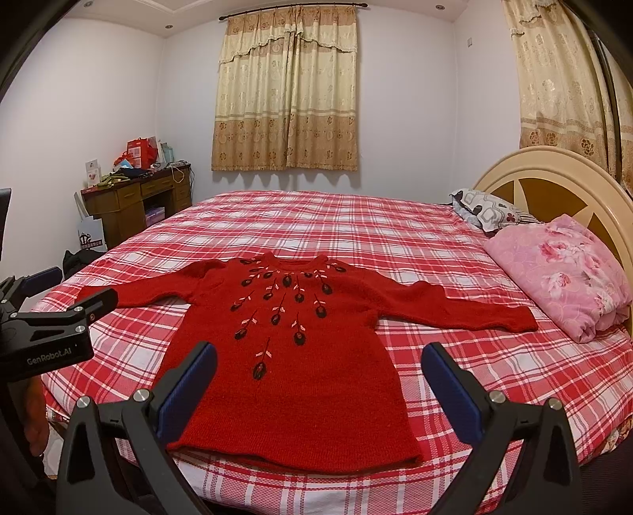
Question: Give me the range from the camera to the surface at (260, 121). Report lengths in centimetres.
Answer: 192.6 centimetres

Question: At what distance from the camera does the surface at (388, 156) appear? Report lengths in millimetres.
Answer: 2013 millimetres

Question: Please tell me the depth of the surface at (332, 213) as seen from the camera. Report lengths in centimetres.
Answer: 104.1 centimetres

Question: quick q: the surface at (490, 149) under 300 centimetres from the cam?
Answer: yes

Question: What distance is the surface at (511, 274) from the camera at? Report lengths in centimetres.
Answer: 56.8 centimetres

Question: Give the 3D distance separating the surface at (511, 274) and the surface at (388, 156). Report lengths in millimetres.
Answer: 1803 millimetres

